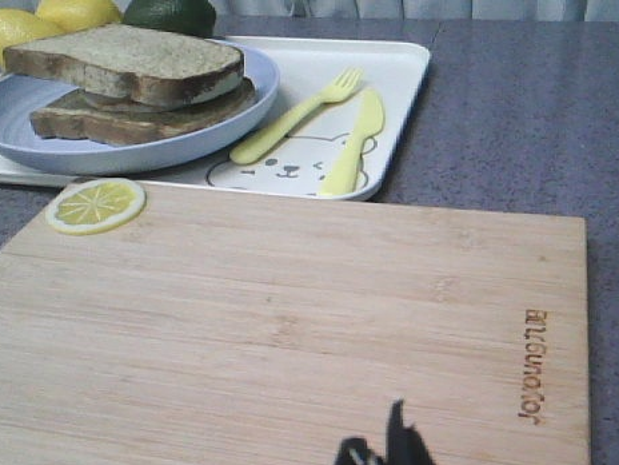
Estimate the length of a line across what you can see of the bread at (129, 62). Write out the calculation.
True size ~ 14.7 cm
Endpoints: (28, 42), (236, 84)
Apparent size = sqrt((236 - 28)**2 + (84 - 42)**2) = 212 px
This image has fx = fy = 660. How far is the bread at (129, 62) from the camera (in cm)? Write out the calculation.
Distance = focal length * true size / apparent size = 660 * 14.7 / 212 = 45.8 cm
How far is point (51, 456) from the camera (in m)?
0.271
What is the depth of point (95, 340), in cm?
32.2
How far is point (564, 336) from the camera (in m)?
0.306
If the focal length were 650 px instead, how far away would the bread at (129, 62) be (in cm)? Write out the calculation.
Distance = focal length * true size / apparent size = 650 * 14.7 / 212 = 45.1 cm
